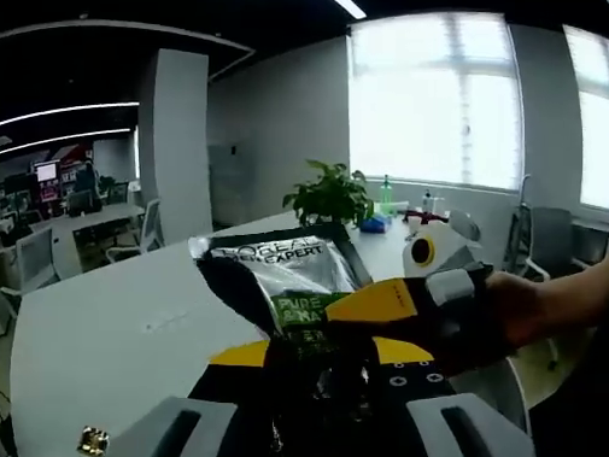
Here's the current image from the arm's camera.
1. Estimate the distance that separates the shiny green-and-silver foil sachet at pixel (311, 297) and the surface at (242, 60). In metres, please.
4.053 metres
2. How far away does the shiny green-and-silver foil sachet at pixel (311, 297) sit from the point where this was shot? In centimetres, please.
12.8 centimetres
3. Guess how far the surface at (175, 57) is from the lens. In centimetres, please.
228.0 centimetres
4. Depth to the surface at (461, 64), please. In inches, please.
66.1 inches
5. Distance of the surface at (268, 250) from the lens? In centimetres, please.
14.7 centimetres
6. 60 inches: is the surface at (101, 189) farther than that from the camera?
yes
